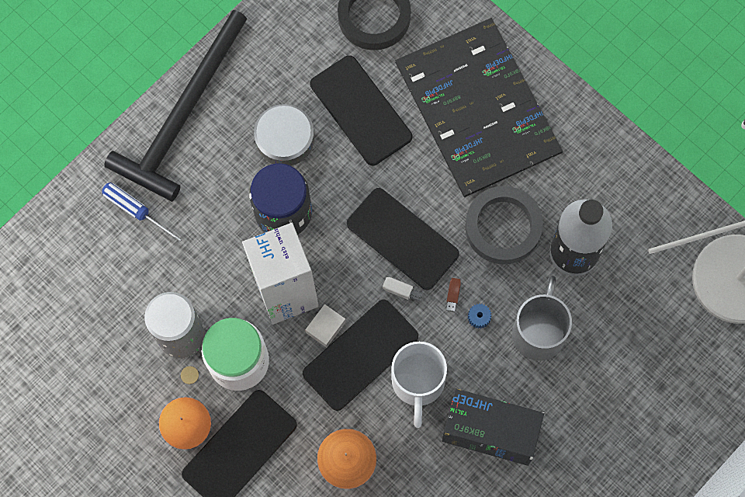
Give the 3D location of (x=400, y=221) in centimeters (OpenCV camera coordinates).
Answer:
(4.0, -3.8, 216.0)

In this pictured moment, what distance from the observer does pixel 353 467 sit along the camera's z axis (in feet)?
6.580

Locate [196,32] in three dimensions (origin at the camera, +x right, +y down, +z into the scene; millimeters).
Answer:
(-358, -440, 3120)

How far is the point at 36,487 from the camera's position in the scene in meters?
2.074

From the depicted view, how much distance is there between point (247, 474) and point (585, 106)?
713 mm

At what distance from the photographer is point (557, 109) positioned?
2211 mm

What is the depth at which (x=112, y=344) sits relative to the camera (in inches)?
83.70

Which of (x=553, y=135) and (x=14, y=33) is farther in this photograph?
(x=14, y=33)

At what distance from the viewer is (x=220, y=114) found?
7.272 feet

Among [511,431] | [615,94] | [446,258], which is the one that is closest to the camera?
[511,431]

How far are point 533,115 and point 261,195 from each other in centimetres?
41.9

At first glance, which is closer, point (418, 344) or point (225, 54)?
point (418, 344)

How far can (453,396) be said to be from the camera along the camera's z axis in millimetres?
2022

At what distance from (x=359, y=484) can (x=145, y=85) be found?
1.319 meters

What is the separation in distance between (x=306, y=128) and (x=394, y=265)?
231 mm

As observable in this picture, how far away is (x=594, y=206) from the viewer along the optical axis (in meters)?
1.962

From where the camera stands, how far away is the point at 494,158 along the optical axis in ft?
7.160
